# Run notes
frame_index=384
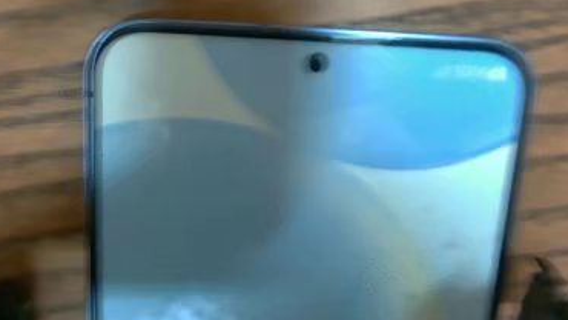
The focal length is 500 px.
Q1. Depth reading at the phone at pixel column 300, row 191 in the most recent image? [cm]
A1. 9.5 cm.

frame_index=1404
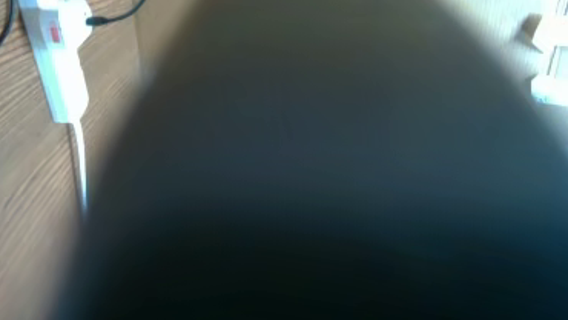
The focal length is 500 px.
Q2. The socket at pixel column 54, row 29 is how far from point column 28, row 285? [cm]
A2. 28.6 cm.

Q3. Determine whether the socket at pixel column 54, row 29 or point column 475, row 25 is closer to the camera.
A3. The socket at pixel column 54, row 29.

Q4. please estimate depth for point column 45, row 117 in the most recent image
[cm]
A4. 57.3 cm.

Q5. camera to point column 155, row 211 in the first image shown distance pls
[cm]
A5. 9.3 cm.

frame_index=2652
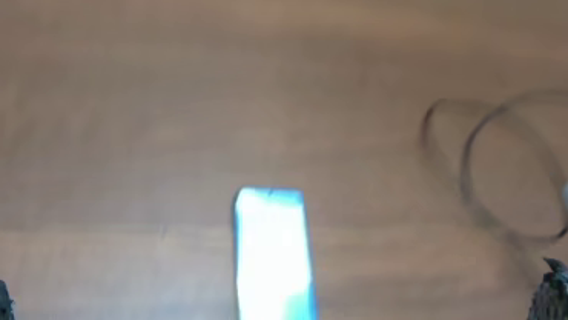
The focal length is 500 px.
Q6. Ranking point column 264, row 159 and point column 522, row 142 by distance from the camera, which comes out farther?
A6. Point column 522, row 142.

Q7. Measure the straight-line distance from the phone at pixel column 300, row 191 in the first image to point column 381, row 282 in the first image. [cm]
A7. 2.5 cm.

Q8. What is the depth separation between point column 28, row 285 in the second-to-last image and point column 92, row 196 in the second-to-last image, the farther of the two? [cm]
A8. 16.6 cm.

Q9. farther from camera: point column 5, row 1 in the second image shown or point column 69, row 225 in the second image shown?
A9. Point column 69, row 225 in the second image shown.

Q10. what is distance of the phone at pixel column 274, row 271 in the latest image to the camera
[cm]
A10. 50.8 cm.

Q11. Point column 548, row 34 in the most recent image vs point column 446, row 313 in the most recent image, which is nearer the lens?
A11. Point column 446, row 313 in the most recent image.

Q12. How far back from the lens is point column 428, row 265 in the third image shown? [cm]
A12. 58.3 cm.

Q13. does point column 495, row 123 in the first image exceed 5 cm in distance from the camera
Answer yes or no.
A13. Yes.

